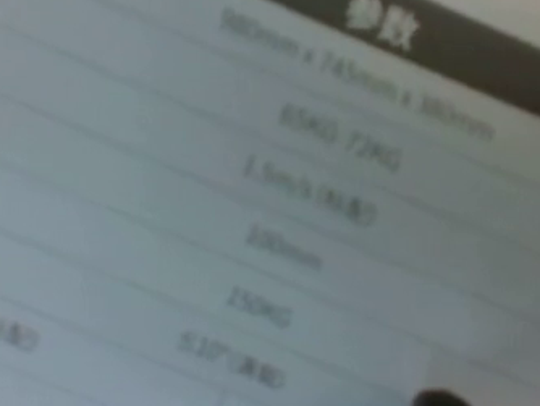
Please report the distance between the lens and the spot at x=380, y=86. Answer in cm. 12.6 cm
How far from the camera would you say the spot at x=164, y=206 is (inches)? 5.2 in
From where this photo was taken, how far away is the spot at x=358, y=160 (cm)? 12.7 cm
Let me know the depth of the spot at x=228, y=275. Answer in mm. 131 mm
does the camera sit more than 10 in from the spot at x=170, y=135 No
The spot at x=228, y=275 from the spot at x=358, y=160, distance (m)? 0.023 m
